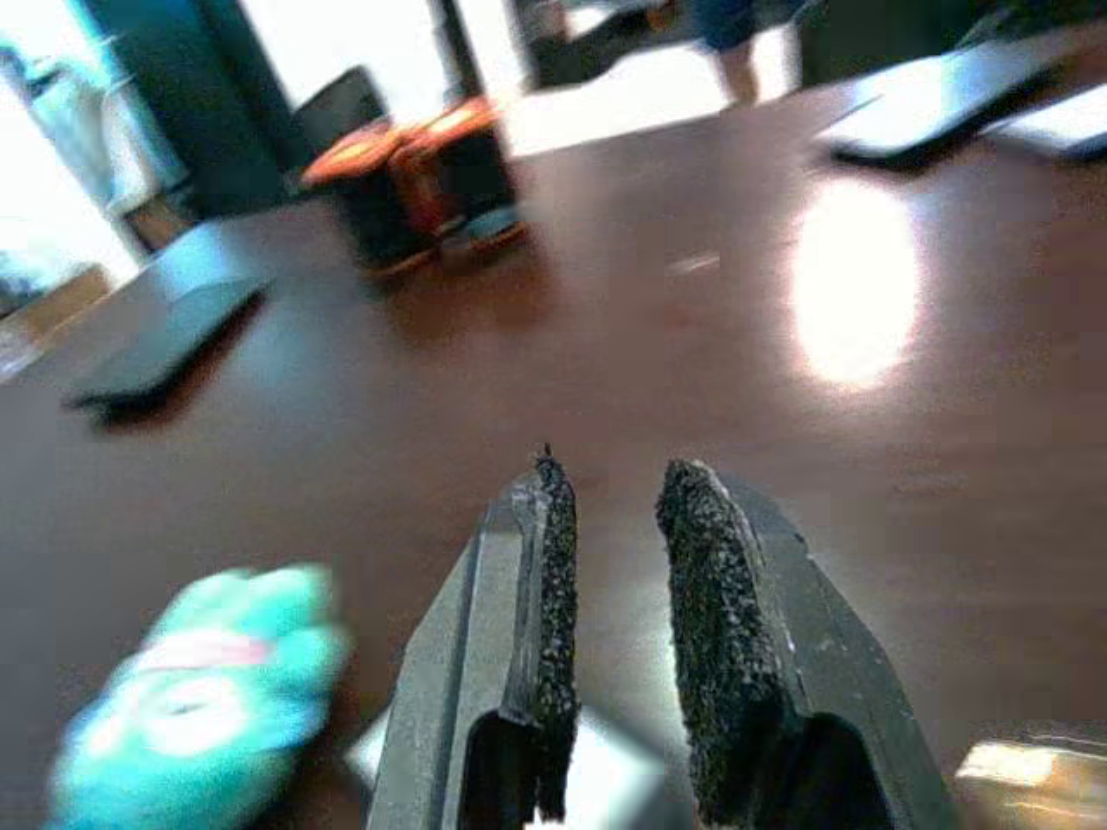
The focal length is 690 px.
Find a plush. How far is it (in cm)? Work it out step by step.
Pixel: (199, 701)
Opposite edges: (133, 655), (286, 782)
Size in the image = sqrt((286 - 133)^2 + (782 - 655)^2) = 199 px
True size: about 5.8 cm
Depth = focal length * true size / size in the image = 690 * 5.8 / 199 = 20.1 cm
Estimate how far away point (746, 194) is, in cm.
42.3
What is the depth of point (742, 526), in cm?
8.6
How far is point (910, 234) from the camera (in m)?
0.334
